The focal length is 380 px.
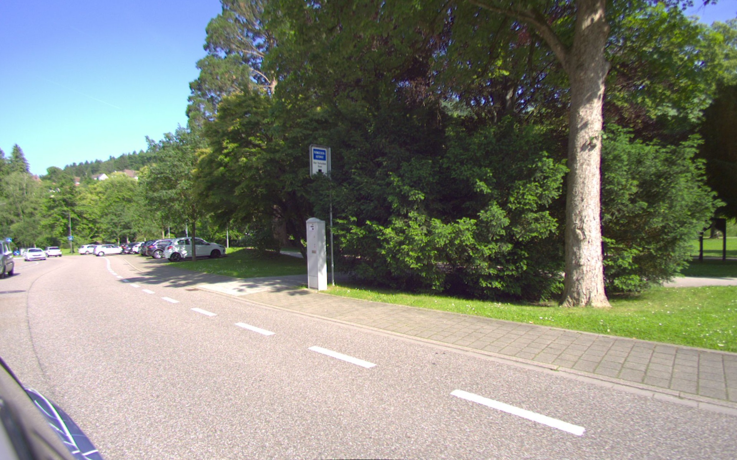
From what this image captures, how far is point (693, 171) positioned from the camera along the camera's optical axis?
697 cm

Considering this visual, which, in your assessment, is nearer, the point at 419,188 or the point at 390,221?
the point at 419,188

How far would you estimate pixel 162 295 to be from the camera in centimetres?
1002

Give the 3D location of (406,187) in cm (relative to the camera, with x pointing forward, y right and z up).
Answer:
(769, 88, 80)

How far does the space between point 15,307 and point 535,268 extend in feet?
37.7

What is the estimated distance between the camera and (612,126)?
742cm

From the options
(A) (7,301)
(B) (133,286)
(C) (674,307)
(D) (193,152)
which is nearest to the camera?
(C) (674,307)

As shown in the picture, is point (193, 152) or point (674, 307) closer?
point (674, 307)

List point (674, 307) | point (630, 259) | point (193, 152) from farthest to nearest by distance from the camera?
point (193, 152)
point (630, 259)
point (674, 307)

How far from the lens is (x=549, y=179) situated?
8.01m

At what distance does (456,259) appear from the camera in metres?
8.59

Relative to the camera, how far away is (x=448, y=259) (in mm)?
8197

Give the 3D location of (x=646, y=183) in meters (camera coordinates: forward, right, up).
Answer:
(7.44, 5.51, 0.85)

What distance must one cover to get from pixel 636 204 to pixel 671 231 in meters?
1.13

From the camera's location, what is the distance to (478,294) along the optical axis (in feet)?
34.5

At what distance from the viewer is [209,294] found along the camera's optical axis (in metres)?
9.92

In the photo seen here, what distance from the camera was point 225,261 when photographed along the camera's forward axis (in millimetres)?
23898

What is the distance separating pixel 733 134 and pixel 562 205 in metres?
17.7

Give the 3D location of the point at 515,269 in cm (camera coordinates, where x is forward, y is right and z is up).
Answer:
(827, 331, -85)

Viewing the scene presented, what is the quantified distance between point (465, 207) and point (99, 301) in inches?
359

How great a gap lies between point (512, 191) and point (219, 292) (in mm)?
7685

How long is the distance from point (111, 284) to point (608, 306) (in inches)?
576
